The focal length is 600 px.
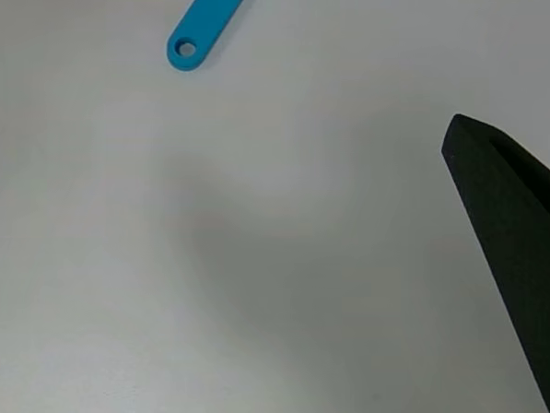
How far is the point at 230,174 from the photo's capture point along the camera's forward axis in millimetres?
261

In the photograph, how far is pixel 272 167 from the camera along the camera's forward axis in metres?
0.26

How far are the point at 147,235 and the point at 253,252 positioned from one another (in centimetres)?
4.5

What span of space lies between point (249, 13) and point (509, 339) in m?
0.17

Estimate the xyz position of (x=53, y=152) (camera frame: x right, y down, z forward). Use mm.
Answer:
(-100, -24, 258)

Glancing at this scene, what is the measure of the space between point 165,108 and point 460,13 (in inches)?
5.47

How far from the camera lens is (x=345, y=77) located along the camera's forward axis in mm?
272

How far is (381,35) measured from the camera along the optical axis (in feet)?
0.91

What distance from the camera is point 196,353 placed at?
0.805 feet

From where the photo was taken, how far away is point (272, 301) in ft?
0.82

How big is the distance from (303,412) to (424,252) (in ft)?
0.26

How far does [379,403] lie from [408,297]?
42 mm

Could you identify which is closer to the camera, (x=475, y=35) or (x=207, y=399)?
(x=207, y=399)

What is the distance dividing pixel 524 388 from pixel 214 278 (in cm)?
12.4

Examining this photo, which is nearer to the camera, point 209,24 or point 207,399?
point 207,399

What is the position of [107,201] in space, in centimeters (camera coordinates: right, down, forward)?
(-7.4, -0.2, 25.5)

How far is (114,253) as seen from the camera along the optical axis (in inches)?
9.90

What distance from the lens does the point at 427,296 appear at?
25.5 cm

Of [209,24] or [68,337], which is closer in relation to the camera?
[68,337]

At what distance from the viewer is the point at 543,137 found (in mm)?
271

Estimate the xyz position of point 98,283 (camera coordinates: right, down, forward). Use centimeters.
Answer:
(-7.5, 3.3, 24.9)
